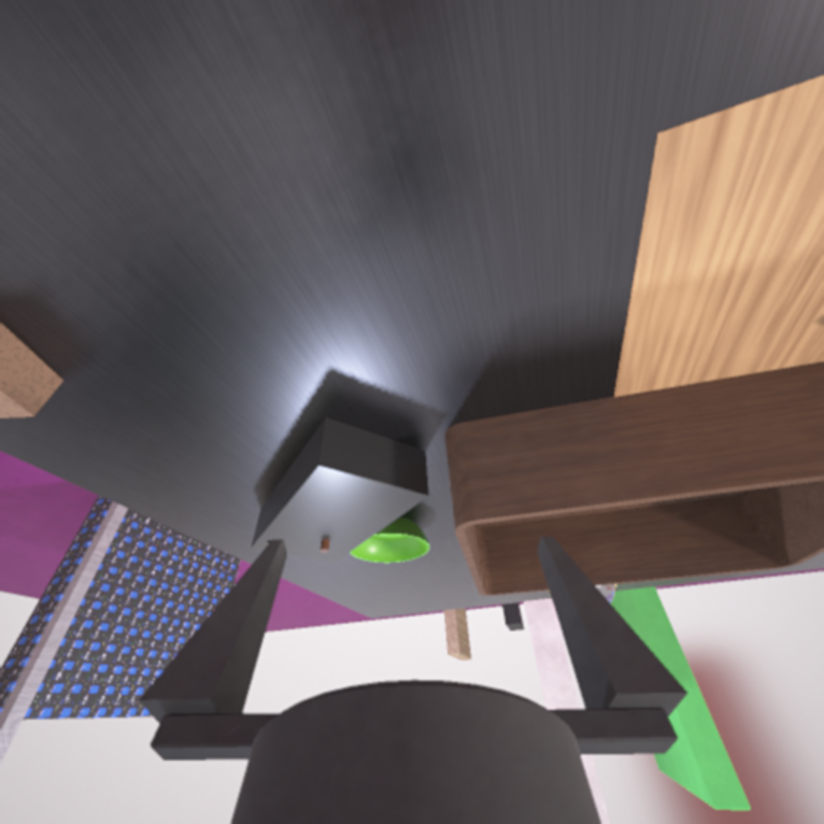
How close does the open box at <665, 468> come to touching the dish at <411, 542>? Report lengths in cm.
4.5
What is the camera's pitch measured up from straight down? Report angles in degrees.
50
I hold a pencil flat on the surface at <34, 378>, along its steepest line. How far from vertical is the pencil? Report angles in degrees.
0
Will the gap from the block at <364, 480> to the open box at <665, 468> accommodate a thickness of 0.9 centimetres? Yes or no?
Yes.
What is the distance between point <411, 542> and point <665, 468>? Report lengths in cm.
28.8
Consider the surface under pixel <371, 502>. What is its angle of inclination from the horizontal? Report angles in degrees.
0
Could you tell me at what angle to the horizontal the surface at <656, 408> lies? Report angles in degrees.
90
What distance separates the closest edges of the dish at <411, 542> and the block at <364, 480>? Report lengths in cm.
0.7
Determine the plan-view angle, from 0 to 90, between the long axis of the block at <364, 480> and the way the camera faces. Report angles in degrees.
34
